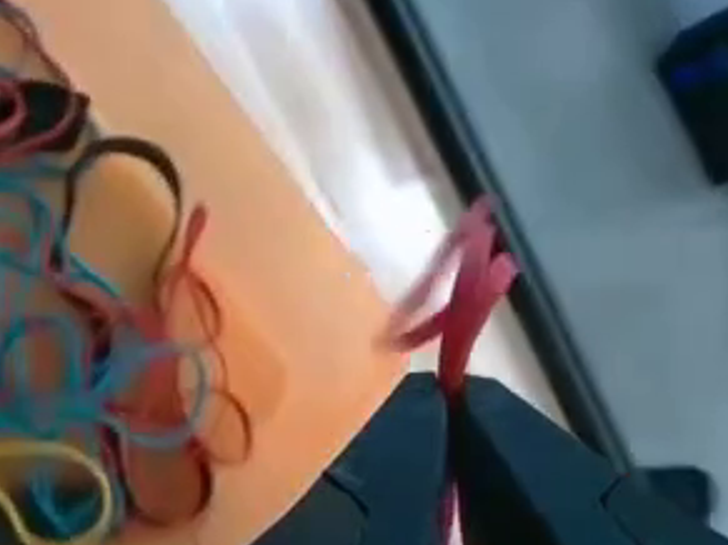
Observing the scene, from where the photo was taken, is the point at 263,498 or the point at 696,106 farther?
the point at 696,106

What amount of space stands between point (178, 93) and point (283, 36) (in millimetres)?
79

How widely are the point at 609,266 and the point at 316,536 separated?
214.6 centimetres

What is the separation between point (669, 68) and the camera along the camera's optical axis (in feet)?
8.431

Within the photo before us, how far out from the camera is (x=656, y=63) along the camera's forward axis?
8.502ft

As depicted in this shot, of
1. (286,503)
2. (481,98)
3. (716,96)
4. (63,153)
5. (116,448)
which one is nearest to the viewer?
(116,448)

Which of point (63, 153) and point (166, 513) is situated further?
point (63, 153)

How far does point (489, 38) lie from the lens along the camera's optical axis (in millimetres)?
2079

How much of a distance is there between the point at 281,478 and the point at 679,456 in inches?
77.00

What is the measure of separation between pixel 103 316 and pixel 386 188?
186 millimetres

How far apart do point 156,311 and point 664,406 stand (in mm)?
1991

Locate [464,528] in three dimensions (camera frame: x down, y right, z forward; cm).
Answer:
(3.1, 1.2, 9.8)

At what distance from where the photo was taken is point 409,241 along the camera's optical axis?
436 millimetres

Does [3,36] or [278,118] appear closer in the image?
[3,36]

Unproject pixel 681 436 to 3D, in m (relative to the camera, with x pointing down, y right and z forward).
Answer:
(0.427, 0.829, 2.097)

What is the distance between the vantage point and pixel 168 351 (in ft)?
0.997

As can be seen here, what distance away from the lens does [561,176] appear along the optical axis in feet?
6.892

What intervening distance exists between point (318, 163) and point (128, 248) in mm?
118

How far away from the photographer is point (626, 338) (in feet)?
6.777

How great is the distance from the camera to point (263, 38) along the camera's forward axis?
1.352ft

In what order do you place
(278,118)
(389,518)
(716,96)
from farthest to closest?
(716,96)
(278,118)
(389,518)

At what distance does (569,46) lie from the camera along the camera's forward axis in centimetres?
230.3

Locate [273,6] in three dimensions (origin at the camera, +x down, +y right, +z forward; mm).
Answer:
(-137, -46, 422)
